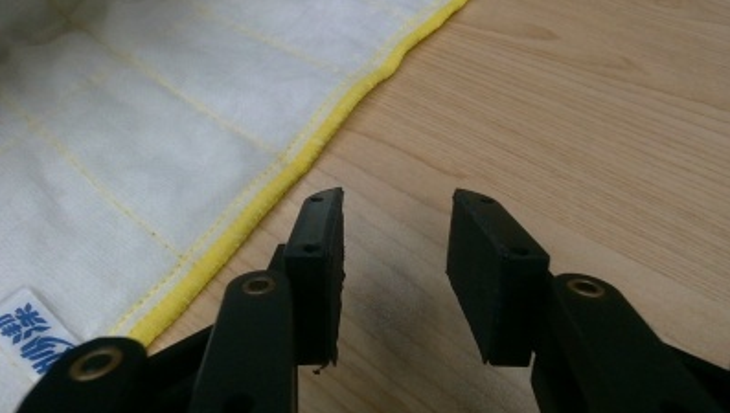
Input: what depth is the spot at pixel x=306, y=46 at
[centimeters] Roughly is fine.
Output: about 17 centimeters
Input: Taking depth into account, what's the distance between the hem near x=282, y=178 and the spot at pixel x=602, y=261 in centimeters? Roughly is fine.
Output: about 11 centimeters
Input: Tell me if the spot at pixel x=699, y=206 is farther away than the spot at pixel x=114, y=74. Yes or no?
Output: no
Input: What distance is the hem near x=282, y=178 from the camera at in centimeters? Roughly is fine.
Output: about 14 centimeters
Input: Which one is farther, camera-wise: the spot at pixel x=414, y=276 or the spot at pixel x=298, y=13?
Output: the spot at pixel x=298, y=13
